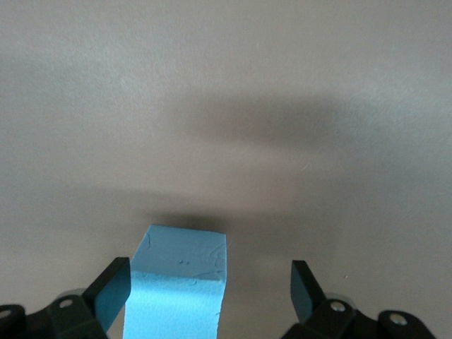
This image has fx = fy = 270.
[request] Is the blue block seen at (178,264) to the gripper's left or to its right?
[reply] left
